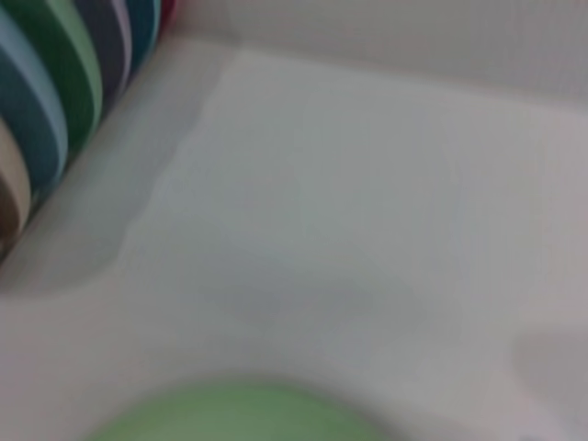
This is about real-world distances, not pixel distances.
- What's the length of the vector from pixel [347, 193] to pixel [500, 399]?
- 13.2 centimetres
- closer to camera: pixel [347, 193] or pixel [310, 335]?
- pixel [310, 335]
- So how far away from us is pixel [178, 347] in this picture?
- 27.1 centimetres
